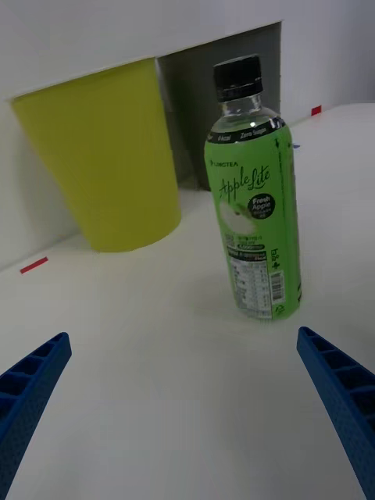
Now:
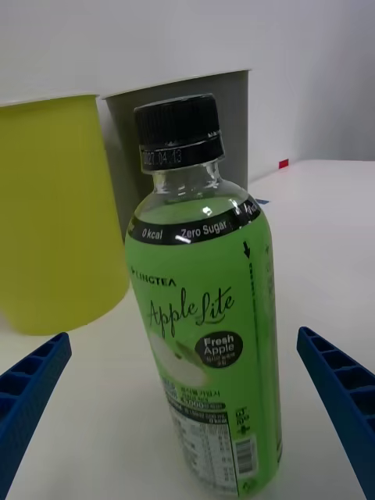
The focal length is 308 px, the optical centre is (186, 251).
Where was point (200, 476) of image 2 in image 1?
[248, 307]
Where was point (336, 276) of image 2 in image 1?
[354, 199]
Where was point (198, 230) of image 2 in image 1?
[250, 133]
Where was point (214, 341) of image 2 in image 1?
[258, 200]
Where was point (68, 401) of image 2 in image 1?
[150, 286]
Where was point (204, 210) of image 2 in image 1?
[252, 124]
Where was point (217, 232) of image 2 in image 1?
[261, 133]
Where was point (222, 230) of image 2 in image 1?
[263, 132]
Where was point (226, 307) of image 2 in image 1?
[266, 178]
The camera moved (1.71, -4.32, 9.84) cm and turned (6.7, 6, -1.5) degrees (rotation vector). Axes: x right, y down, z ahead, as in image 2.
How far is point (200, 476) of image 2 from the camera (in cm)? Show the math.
Same point in image 1: (248, 307)
Lens distortion: small
Without the rotation = (248, 307) rotated by (-6.7, -6, 1.5) degrees = (214, 345)
Parallax in y = 345 - 476 = -131 px
Pixels from centre = 345 - 251 = 94 px
Depth = (focal length * move down - pixels from centre * move ahead) / parallax = (308 * (-4.32) - 94 * 9.84) / (-131) = (-1330.56 - 924.96) / (-131) = -2255.52 / (-131) = 17.2 cm
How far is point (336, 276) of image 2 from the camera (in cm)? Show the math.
Same point in image 1: (354, 199)
Lens distortion: small
Without the rotation = (354, 199) rotated by (-6.7, -6, 1.5) degrees = (313, 241)
Parallax in y = 241 - 276 = -35 px
Pixels from centre = 241 - 251 = -10 px
Depth = (focal length * move down - pixels from centre * move ahead) / parallax = (308 * (-4.32) - (-10) * 9.84) / (-35) = (-1330.56 - (-98.4)) / (-35) = -1232.16 / (-35) = 35.2 cm
